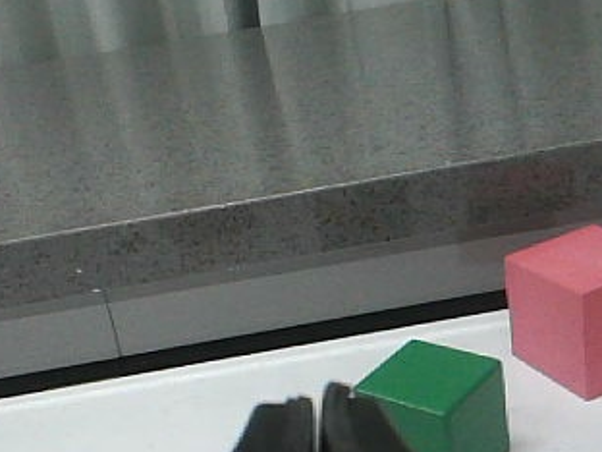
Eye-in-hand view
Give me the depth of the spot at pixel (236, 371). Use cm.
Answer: 53.6 cm.
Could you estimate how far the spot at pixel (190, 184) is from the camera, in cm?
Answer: 56.2 cm.
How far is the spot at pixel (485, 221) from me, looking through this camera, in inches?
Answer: 21.2 in.
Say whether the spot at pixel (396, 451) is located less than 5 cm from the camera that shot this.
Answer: No.
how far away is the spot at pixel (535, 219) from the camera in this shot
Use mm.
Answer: 539 mm.
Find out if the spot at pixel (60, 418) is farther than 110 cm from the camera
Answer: No.
